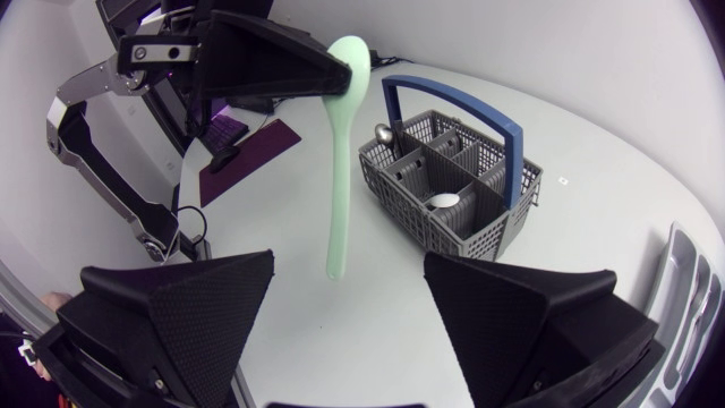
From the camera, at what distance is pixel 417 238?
0.35m

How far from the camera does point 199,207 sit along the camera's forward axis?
0.64 m

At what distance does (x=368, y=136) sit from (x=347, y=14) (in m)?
0.85

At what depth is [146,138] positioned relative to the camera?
2.13 m

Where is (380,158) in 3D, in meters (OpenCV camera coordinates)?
(0.045, -0.053, 0.409)

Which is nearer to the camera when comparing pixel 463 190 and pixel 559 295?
pixel 559 295

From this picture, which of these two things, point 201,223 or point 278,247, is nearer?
point 278,247

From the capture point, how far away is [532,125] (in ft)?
1.53

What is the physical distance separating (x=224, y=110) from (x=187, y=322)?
1500mm

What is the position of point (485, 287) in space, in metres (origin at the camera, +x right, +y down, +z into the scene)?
(0.037, 0.027, 0.061)

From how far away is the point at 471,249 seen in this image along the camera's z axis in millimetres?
246

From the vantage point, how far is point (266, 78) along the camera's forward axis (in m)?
0.11

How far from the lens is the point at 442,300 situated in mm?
86

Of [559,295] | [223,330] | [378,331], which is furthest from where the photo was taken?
[378,331]

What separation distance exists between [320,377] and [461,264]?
11.87 inches

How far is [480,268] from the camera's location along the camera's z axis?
66mm

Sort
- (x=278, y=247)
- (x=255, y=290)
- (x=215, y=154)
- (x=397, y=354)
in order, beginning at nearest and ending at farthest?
(x=255, y=290) < (x=397, y=354) < (x=278, y=247) < (x=215, y=154)

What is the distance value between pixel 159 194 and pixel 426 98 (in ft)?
8.89

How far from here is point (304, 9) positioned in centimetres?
134.5

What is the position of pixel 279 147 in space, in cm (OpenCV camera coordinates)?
(-21.0, -12.4, 71.6)

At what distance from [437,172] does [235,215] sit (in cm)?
45.8

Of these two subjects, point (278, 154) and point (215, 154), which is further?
point (215, 154)

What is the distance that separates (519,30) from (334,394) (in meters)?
0.83
